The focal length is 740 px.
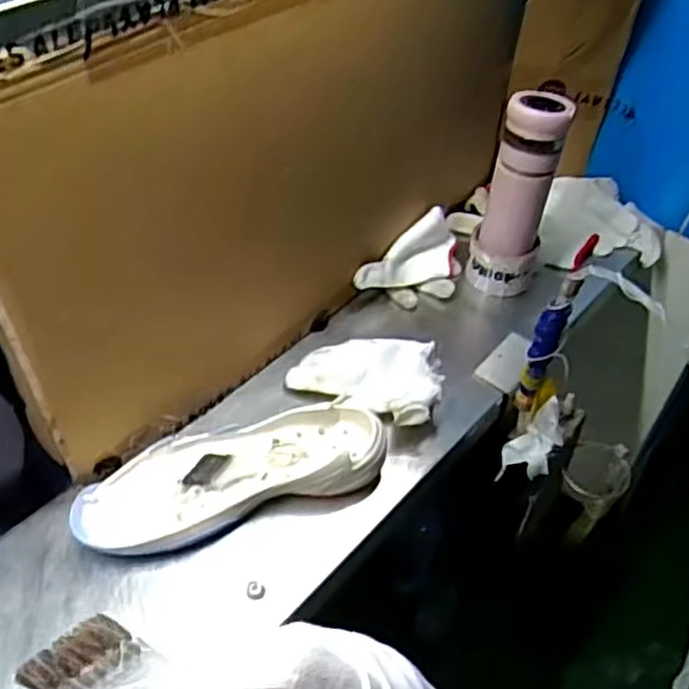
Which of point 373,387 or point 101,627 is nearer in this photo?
point 101,627

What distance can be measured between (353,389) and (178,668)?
315 mm

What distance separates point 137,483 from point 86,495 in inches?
1.80

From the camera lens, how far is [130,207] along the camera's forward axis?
0.624 metres

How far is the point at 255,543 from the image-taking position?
0.670 m

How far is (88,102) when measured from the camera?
49.9 cm

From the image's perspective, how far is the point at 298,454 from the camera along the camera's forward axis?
0.716 m

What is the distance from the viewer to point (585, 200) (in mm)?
1052

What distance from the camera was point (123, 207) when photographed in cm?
61.6

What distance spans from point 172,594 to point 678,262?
819 millimetres

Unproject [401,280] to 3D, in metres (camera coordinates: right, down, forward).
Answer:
(0.069, -0.078, 0.899)

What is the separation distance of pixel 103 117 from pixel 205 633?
41.4 centimetres

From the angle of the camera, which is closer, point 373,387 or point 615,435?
point 373,387

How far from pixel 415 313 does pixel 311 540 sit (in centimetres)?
34.0

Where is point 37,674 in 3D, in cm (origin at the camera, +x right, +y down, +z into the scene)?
(-12.0, 12.9, 28.7)

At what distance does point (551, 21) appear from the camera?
0.878 m

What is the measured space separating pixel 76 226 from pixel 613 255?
733mm

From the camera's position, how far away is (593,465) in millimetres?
919

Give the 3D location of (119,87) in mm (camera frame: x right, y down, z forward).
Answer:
(-156, -178, 511)

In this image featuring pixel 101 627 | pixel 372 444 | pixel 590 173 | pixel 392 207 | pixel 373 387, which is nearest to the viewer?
pixel 101 627

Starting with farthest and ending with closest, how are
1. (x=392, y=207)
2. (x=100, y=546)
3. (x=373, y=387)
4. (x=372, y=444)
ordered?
(x=392, y=207) > (x=373, y=387) > (x=372, y=444) > (x=100, y=546)

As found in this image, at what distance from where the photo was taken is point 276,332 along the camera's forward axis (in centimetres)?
82.5

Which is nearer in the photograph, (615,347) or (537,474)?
(537,474)
